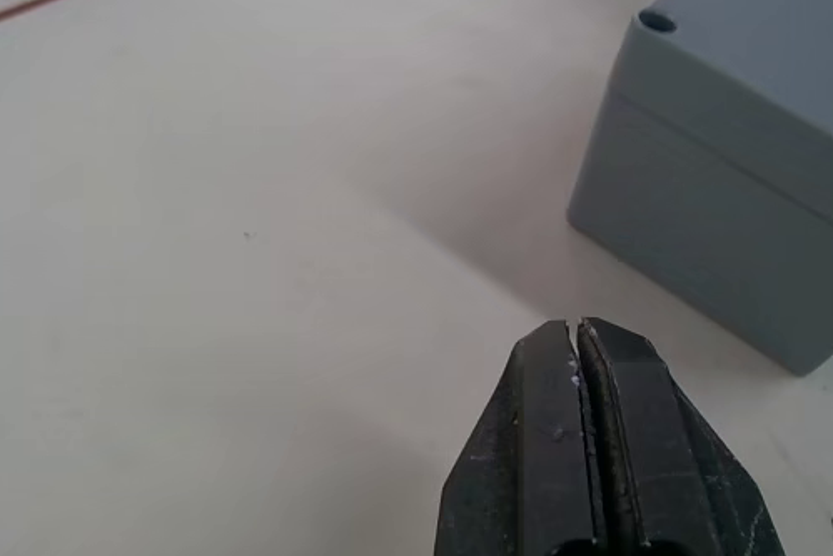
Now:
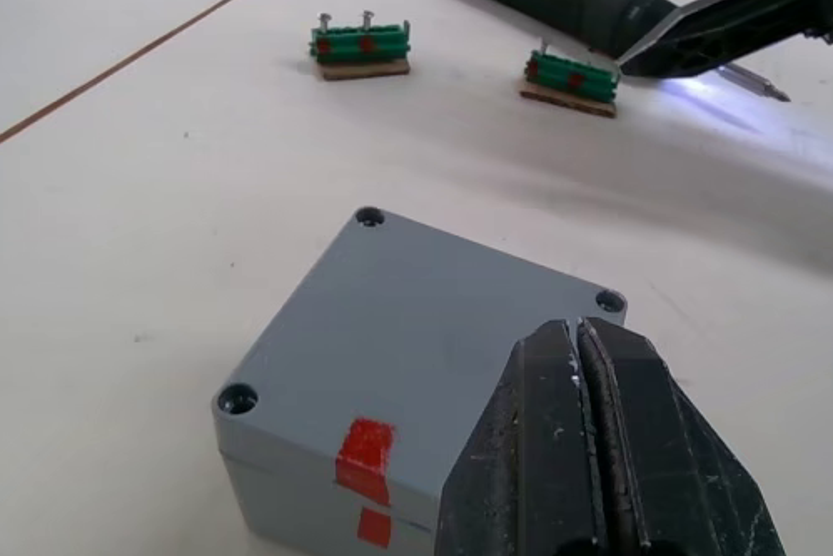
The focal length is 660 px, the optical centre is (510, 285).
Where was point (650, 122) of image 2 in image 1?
out of view
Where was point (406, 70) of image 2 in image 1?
out of view
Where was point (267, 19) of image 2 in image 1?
out of view
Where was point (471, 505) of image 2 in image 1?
on the gripper
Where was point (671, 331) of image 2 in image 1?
out of view
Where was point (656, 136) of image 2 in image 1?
out of view
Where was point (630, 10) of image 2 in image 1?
out of view
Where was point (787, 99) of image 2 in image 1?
out of view
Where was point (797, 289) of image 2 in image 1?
out of view
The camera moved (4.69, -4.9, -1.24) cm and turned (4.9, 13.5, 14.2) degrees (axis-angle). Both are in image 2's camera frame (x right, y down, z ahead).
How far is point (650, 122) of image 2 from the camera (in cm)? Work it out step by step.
In image 1: out of view, so can't triangulate
Depth by eye ≈ 34.3 cm
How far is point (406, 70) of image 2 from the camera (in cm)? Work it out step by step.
In image 1: out of view, so can't triangulate
Depth by eye ≈ 32.2 cm
